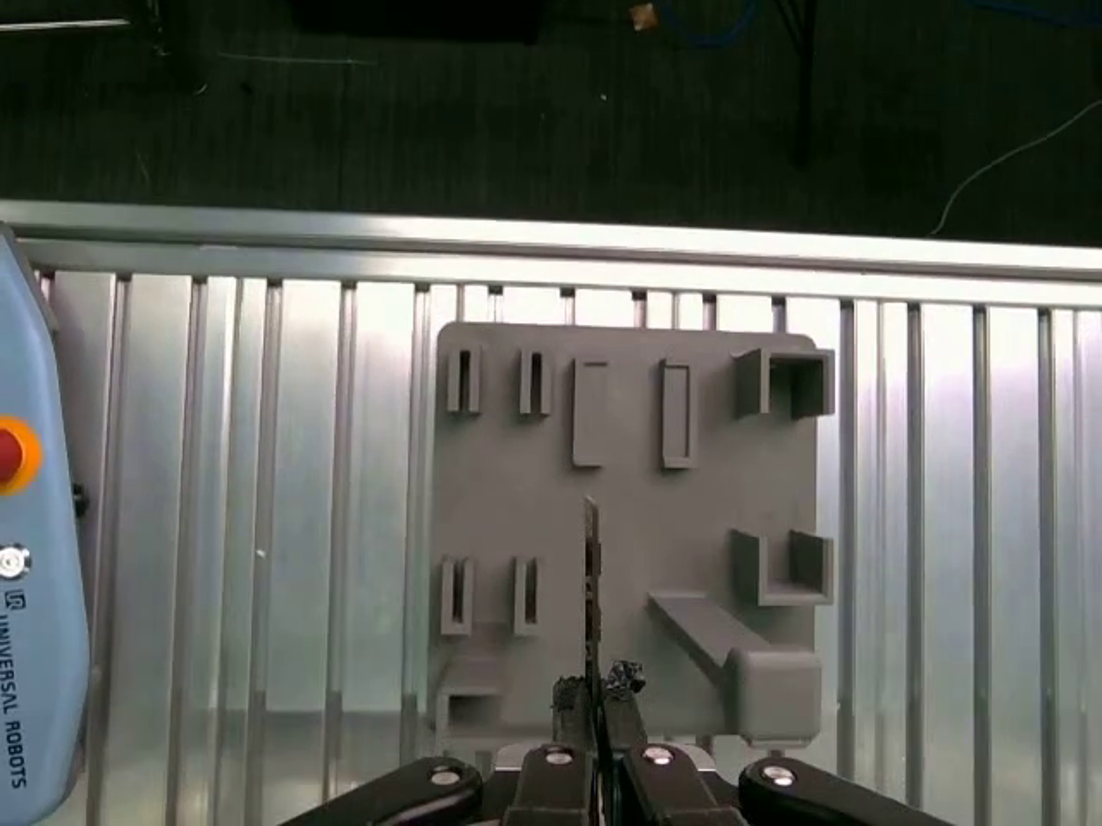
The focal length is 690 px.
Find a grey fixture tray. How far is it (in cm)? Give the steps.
Pixel: (682, 429)
Edges: (433, 536), (815, 536)
Size in pixels = 815 − 433 = 382 px
Actual size ≈ 19.7 cm
Depth = focal length × actual size ÷ size in pixels = 690 × 19.7 ÷ 382 = 35.6 cm
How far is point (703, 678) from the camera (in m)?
0.36
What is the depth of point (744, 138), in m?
1.22
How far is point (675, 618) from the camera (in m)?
0.31
